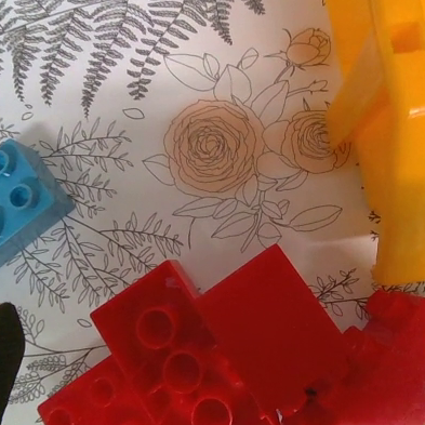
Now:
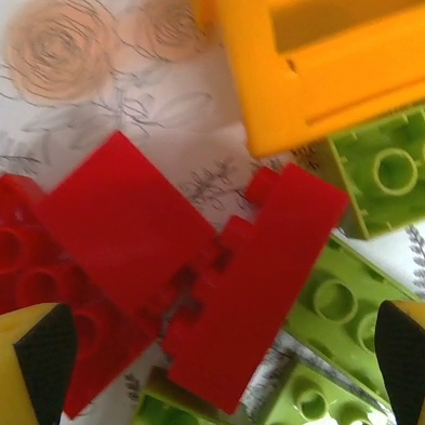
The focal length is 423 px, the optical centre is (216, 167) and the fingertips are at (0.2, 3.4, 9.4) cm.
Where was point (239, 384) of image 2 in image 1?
out of view
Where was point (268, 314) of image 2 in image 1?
out of view
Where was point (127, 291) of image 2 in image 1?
[266, 391]
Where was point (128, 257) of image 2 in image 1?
[271, 361]
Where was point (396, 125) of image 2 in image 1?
out of view
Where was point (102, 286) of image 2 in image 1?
[245, 382]
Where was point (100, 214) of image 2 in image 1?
[251, 317]
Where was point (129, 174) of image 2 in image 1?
[281, 285]
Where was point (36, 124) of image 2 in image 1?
[185, 211]
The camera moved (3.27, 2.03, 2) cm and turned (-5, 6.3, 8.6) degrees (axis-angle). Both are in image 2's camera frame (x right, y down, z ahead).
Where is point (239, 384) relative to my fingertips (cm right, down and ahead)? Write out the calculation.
In image 1: out of view, so can't triangulate
Depth by eye ≈ 10.6 cm
Right of the camera = (x - centre x) * depth / focal length = (239 - 216) * 10.6 / 423 = 0.6 cm
Down from the camera = (y - centre y) * depth / focal length = (384 - 167) * 10.6 / 423 = 5.4 cm
From the fingertips = (right, down, depth) - fingertips = (0.6, 5.4, 10.6) - (0.2, 3.4, 9.4) = (0.4, 2.0, 1.2) cm
Would the fingertips close on that exact spot? no
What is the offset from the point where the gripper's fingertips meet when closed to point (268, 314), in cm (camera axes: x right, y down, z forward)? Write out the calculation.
In image 1: out of view, so can't triangulate
Depth by eye ≈ 10.8 cm
Right of the camera = (x - centre x) * depth / focal length = (268 - 216) * 10.8 / 423 = 1.3 cm
Down from the camera = (y - centre y) * depth / focal length = (314 - 167) * 10.8 / 423 = 3.8 cm
From the fingertips = (right, down, depth) - fingertips = (1.3, 3.8, 10.8) - (0.2, 3.4, 9.4) = (1.1, 0.4, 1.4) cm
Would the fingertips close on that exact spot? maybe
